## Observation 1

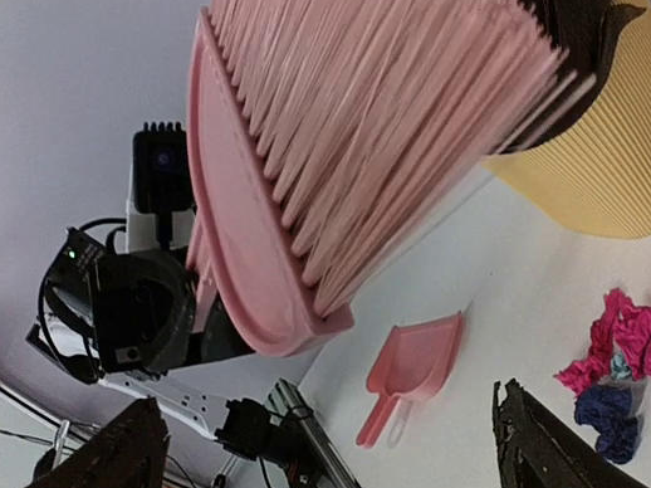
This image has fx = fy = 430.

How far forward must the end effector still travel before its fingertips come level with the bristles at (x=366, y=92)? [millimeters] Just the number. 7
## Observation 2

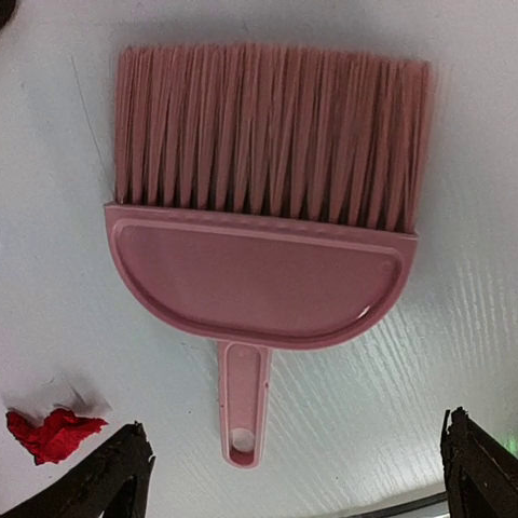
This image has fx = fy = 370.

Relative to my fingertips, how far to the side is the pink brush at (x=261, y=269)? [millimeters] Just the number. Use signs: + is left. 12
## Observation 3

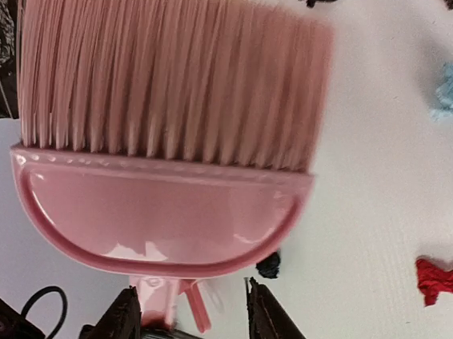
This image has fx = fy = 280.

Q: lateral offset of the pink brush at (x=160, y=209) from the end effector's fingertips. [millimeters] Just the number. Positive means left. 11
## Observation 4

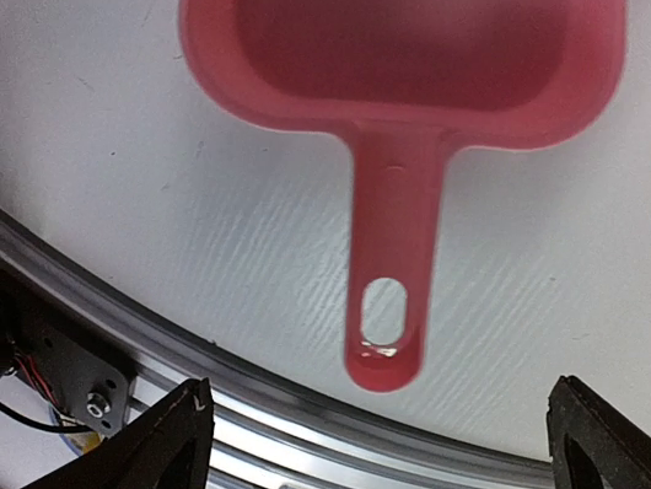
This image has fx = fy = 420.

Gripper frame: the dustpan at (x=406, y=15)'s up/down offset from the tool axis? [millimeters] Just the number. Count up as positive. 85
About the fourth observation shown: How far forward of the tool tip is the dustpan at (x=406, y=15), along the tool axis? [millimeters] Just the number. 86
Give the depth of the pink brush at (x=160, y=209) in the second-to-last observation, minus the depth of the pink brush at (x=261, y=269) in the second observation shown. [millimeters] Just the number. -42
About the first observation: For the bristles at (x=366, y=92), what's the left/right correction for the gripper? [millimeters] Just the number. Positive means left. -6
